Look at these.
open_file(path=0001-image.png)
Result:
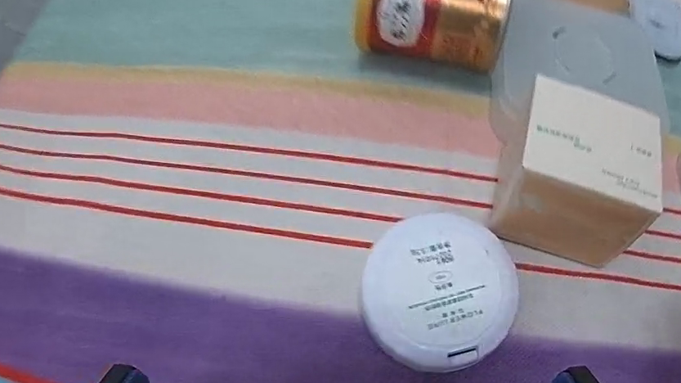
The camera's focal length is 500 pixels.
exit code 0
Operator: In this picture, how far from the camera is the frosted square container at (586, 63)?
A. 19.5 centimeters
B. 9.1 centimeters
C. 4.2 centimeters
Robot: A
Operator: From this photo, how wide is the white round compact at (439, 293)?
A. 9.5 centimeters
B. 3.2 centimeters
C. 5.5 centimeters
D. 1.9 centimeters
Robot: C
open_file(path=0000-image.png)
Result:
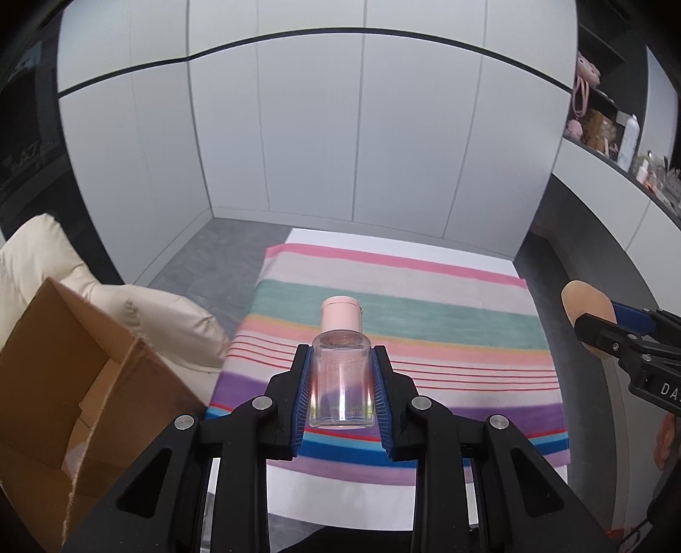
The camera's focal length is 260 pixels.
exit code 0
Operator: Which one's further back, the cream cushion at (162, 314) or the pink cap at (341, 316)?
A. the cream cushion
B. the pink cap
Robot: A
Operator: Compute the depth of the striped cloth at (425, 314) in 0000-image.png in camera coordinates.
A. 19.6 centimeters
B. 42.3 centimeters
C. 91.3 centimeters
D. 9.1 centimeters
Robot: B
